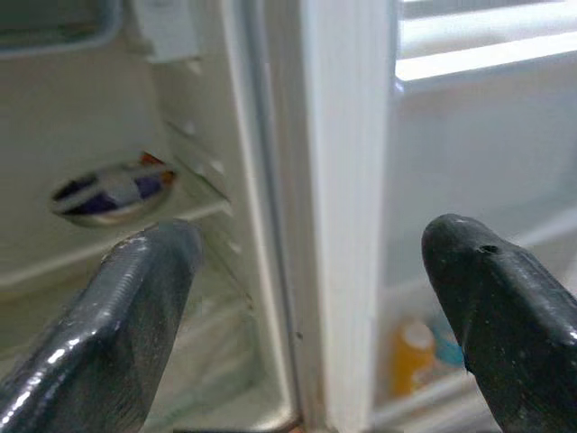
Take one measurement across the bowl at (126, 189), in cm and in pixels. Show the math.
Real size ≈ 15.0 cm
Edge pixels: (59, 215), (177, 171)
Apparent size = √((177 - 59)² + (215 - 171)²) = 126 px
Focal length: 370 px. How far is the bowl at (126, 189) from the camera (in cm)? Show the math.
Distance from the camera = focal length · real size / apparent size = 370 · 15.0 / 126 = 44.0 cm
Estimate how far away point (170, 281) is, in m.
0.078
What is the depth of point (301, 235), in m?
0.379
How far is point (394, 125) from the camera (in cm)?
31.6
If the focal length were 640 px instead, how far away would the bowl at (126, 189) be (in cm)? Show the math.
Distance from the camera = focal length · real size / apparent size = 640 · 15.0 / 126 = 76.2 cm
